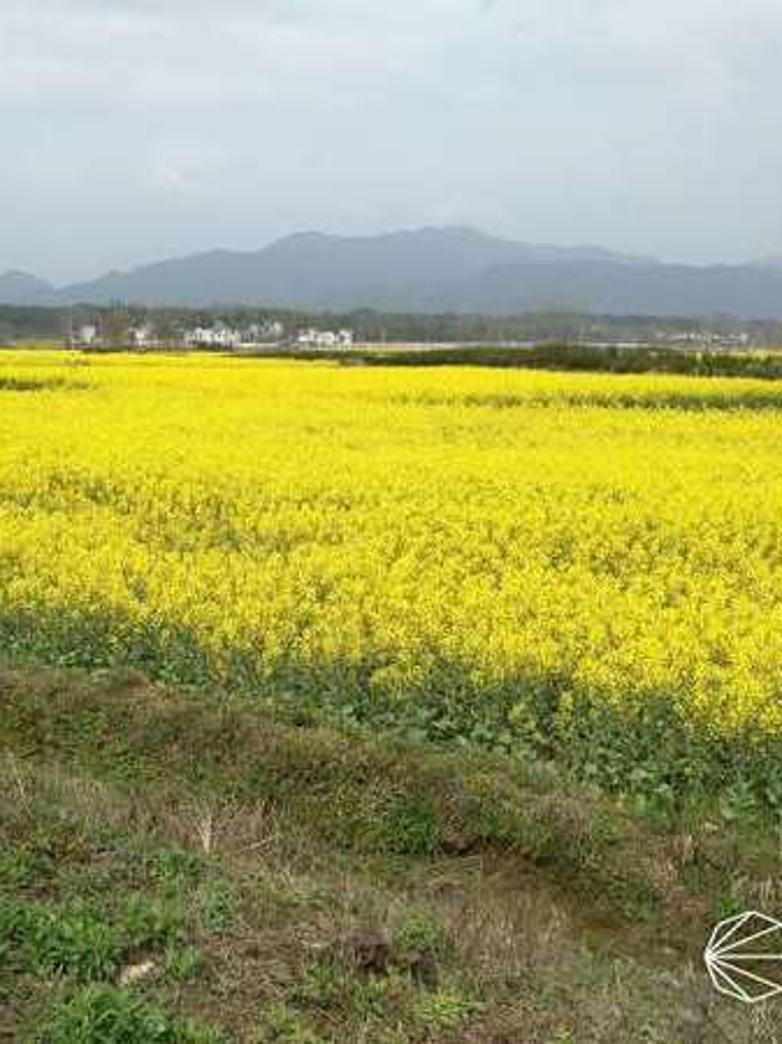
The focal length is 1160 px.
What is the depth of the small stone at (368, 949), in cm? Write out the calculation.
Opposite edges: (343, 952), (394, 952)
True size ≈ 19.4 cm
Size in pixels = 394 − 343 = 51 px
Distance = focal length × true size ÷ size in pixels = 1160 × 19.4 ÷ 51 = 441.3 cm
